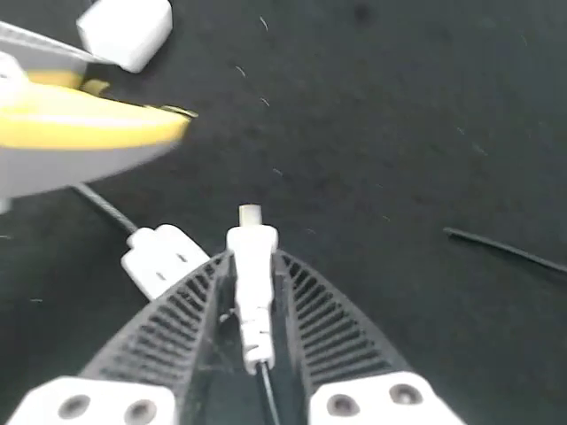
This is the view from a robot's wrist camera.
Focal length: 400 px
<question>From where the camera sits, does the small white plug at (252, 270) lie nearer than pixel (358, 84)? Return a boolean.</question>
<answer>True</answer>
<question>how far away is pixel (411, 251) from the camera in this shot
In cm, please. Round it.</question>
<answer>21 centimeters.</answer>
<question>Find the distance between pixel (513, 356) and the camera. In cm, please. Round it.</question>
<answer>20 centimeters.</answer>
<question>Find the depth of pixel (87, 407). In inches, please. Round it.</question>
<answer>3 inches.</answer>
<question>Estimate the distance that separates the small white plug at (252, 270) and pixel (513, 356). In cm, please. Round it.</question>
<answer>16 centimeters.</answer>
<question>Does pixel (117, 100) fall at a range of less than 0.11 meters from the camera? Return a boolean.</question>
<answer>False</answer>
